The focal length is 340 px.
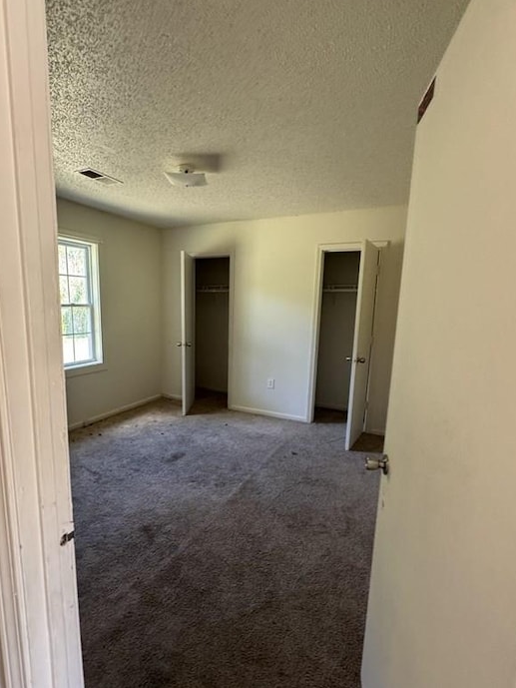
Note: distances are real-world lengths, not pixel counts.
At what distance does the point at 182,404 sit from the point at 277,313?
5.92ft

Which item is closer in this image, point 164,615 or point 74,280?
point 164,615

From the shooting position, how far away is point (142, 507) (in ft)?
7.84

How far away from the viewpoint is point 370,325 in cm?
377

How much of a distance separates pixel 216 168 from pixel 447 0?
1.69 m

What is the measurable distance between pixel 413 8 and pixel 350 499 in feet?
8.87

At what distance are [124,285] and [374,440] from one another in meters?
3.53

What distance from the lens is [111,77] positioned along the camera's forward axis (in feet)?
5.09

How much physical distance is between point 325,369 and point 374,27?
12.6 ft

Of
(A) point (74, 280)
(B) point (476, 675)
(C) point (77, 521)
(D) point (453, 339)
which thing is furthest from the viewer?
(A) point (74, 280)

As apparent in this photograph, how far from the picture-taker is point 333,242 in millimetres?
4005

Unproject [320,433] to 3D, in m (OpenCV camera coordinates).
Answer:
(0.70, 1.04, 3.93)

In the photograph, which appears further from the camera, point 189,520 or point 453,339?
point 189,520

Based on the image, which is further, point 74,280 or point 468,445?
point 74,280

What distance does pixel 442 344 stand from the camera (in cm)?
77

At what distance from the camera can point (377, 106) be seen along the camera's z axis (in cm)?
184

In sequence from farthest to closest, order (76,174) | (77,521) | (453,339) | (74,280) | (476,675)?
(74,280)
(76,174)
(77,521)
(453,339)
(476,675)

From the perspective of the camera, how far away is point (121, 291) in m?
4.28

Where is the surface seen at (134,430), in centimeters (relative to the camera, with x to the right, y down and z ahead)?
(-142, 100, 379)

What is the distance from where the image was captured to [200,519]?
2.29m

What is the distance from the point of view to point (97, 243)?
12.7 ft

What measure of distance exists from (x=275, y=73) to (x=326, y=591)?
2.49 m

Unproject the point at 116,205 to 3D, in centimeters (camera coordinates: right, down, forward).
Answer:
(-154, -148, 368)
